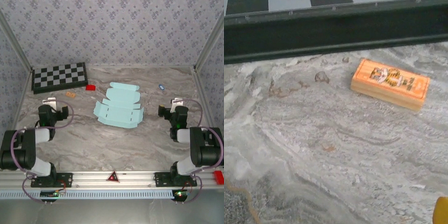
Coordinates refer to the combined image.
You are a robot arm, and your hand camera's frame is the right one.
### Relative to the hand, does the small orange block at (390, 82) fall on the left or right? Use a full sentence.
With the gripper as reference, the small orange block at (390, 82) sits to the right.

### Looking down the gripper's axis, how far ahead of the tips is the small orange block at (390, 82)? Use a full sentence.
In the gripper's forward direction, the gap from the tips to the small orange block at (390, 82) measures 12.6 cm.

